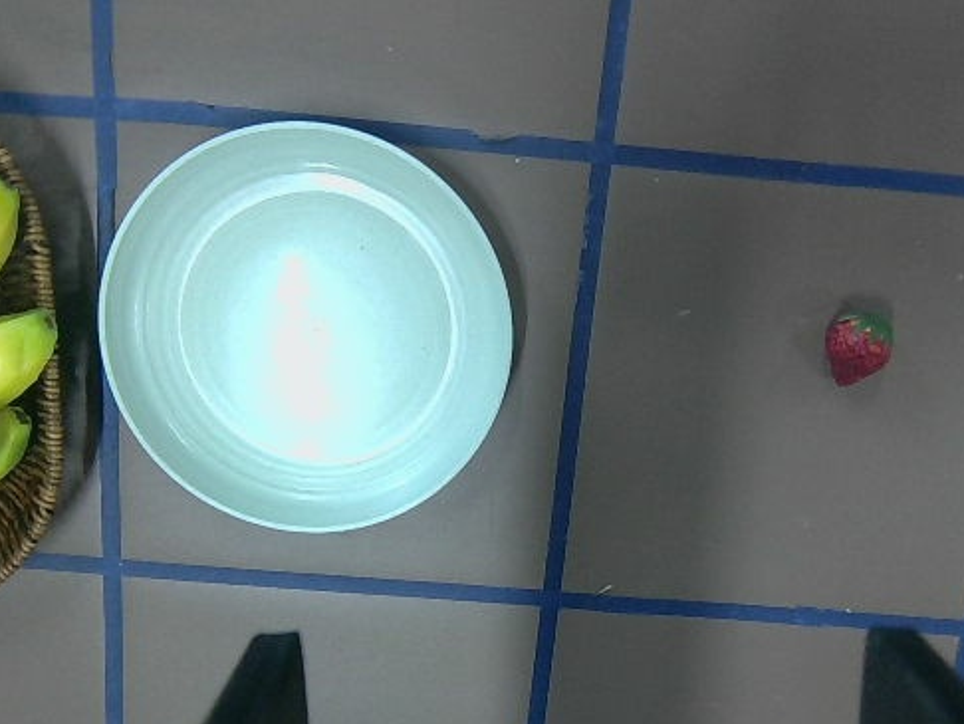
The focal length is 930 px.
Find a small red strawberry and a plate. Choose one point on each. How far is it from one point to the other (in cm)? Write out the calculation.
Small red strawberry: at (859, 338), depth ≈ 45.0 cm
Plate: at (308, 318), depth ≈ 46.0 cm
Offset in the image plane ≈ 27.0 cm
Depth offset = 46.0 − 45.0 = 1.0 cm
Total distance = √(offset in the image plane² + depth offset²) = √(27.0² + 1.0²) = 27.0 cm
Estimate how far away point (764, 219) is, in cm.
46.0
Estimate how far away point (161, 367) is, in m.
0.458
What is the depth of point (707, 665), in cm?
52.5
